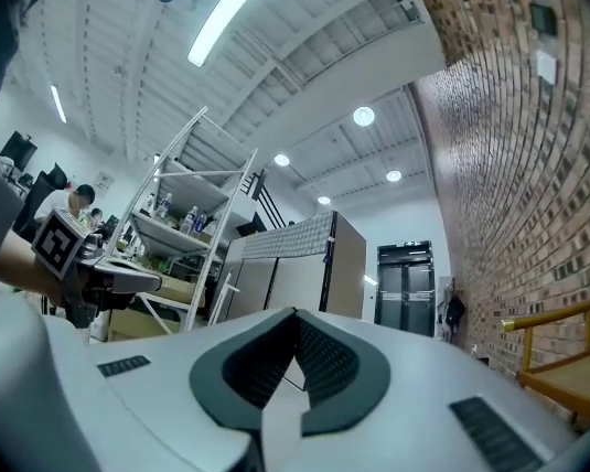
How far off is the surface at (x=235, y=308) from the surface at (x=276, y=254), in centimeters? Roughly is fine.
116

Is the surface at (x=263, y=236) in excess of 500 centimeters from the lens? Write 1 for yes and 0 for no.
0

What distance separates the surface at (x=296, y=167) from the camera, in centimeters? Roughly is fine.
660

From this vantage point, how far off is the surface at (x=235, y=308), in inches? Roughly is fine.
99

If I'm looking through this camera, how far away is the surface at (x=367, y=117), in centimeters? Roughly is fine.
325

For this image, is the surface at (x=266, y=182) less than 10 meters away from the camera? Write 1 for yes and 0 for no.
1

